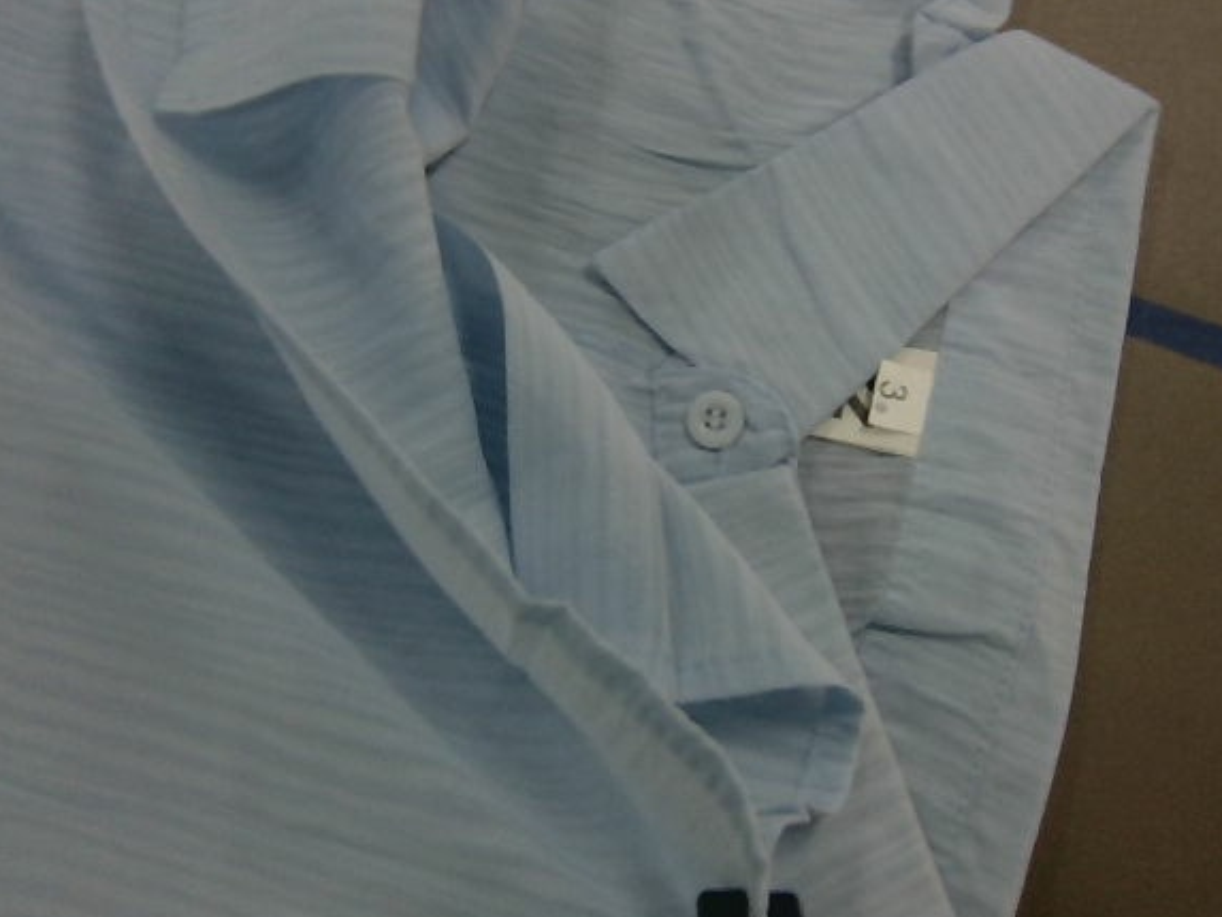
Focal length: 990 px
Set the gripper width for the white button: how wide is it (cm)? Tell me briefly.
Roughly 1.2cm.
